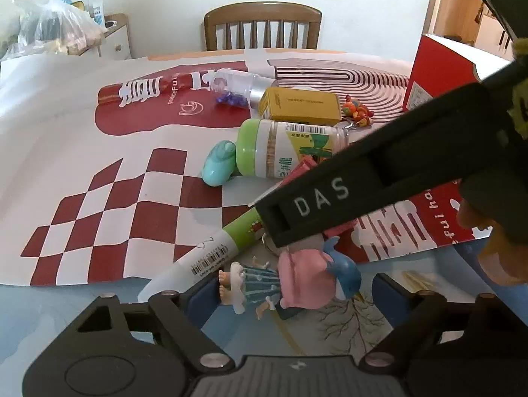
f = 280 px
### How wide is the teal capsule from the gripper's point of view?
0.034 m

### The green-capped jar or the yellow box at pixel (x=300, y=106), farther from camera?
the yellow box

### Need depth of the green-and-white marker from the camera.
0.158 m

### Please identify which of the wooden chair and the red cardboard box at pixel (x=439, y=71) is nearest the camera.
the red cardboard box

